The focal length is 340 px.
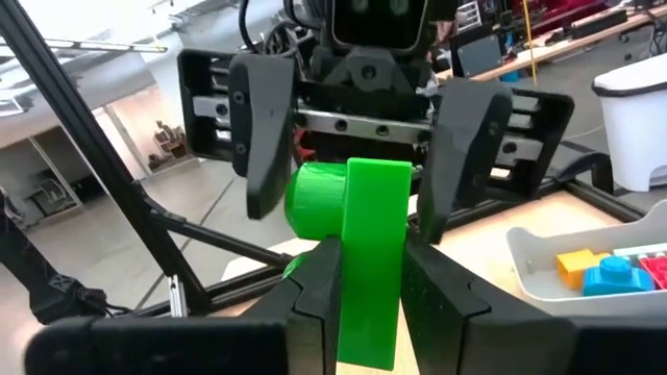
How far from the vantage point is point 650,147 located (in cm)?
165.8

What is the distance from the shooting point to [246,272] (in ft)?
2.49

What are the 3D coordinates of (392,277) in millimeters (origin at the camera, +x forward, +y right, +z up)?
(96, 16, -25)

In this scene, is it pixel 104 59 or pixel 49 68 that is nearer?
pixel 49 68

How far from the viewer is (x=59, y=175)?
4.78 metres

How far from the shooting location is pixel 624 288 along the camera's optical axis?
353 millimetres

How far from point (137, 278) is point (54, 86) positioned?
3.01 m

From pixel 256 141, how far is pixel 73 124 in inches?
21.81

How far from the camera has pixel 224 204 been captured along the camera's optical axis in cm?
413.7

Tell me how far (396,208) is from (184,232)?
23.13 inches

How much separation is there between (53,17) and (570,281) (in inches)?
211.28

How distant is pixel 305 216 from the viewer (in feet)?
0.35

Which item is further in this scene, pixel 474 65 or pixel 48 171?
pixel 48 171

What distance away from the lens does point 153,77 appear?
15.738 feet

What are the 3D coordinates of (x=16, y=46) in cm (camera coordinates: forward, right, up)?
(47.1, -45.3, 20.3)

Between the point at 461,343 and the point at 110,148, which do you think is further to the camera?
the point at 110,148

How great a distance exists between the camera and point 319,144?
17.9 cm

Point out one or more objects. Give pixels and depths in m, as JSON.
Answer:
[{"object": "stud", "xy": [314, 203], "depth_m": 0.105}]
